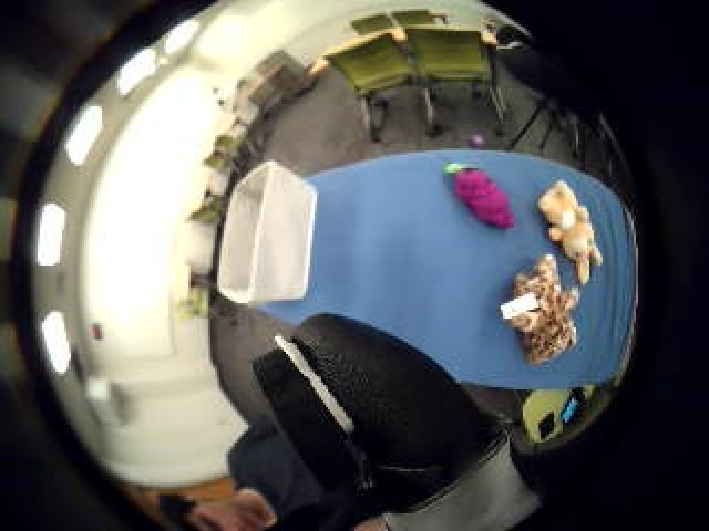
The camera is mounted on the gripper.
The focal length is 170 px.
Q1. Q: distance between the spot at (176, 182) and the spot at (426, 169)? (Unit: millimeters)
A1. about 3211 millimeters

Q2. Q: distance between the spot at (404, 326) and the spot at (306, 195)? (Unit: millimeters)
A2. about 394 millimeters

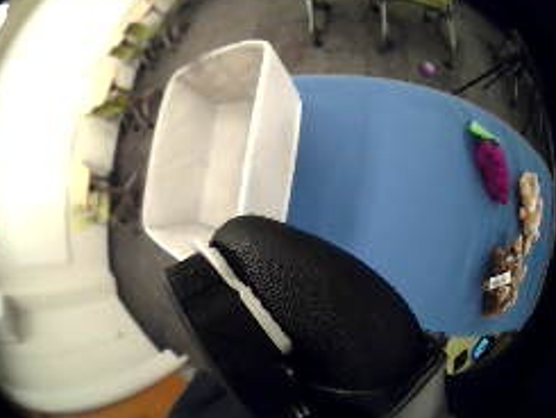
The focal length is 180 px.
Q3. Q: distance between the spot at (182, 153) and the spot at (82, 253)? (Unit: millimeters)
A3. about 3261 millimeters

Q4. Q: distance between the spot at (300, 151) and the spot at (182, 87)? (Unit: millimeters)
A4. about 292 millimeters

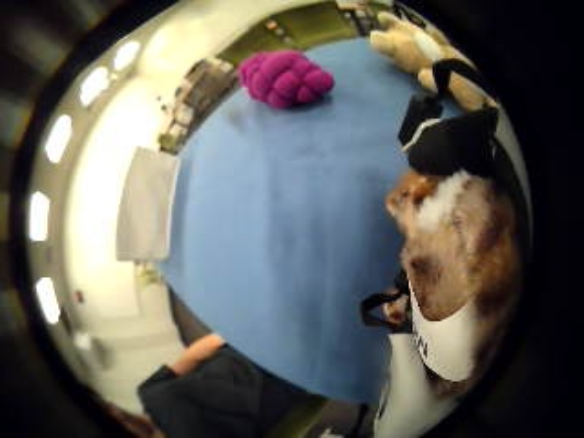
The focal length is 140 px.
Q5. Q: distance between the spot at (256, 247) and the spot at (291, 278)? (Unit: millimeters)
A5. about 46 millimeters

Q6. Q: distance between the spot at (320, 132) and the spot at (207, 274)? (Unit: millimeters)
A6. about 232 millimeters

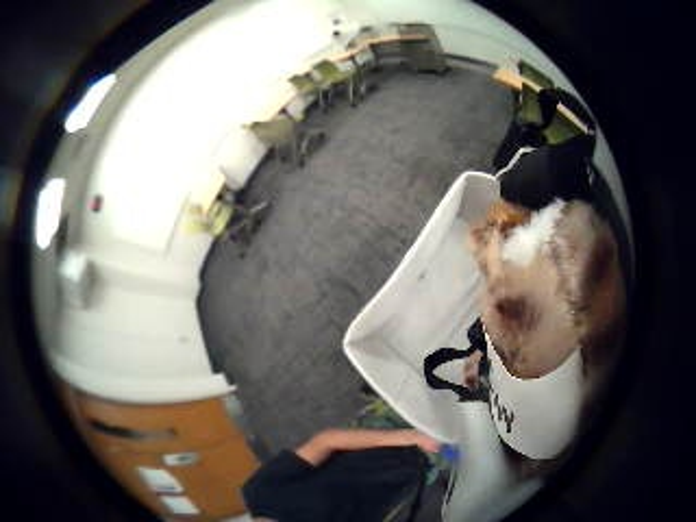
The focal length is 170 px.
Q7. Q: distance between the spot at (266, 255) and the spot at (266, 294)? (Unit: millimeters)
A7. about 446 millimeters

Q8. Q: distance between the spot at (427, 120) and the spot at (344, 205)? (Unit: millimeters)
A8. about 1241 millimeters

